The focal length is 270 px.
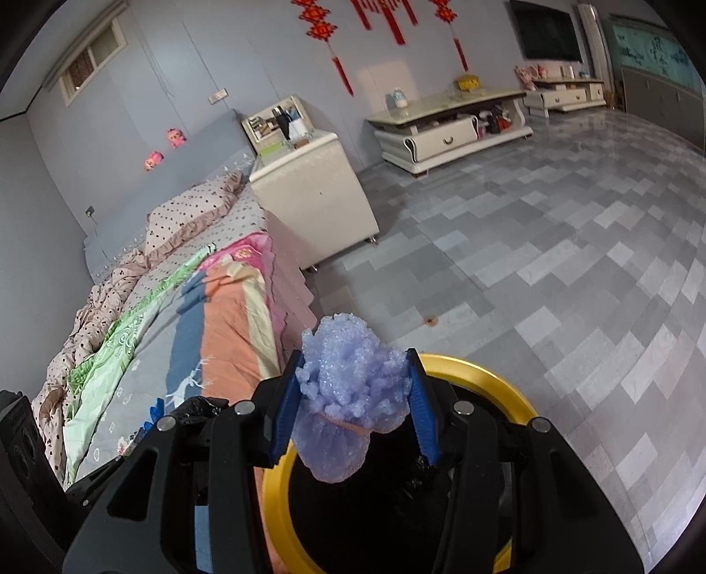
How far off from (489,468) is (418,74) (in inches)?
108.44

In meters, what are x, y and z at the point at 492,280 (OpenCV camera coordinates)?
(0.541, -0.027, 0.972)

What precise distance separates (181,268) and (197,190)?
0.749 m

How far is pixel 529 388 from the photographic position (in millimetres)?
639

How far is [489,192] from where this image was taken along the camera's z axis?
1392 mm

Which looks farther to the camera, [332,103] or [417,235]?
[332,103]

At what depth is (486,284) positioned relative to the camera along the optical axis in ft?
3.181

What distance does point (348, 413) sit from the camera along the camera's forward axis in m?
0.086

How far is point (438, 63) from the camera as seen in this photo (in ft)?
5.993

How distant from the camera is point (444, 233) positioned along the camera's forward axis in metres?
1.281

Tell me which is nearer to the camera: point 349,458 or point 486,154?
point 349,458

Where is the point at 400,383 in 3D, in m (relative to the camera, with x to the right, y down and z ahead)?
(0.017, 0.035, 0.094)

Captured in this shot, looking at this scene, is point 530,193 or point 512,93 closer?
point 530,193

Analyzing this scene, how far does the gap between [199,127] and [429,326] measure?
2.268 meters

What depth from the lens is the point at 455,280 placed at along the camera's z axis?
105.2 centimetres

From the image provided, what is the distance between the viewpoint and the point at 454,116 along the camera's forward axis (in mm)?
1667

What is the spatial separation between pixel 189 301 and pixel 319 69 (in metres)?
2.116

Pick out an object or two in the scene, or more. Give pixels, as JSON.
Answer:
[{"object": "purple foam net", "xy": [349, 389]}]
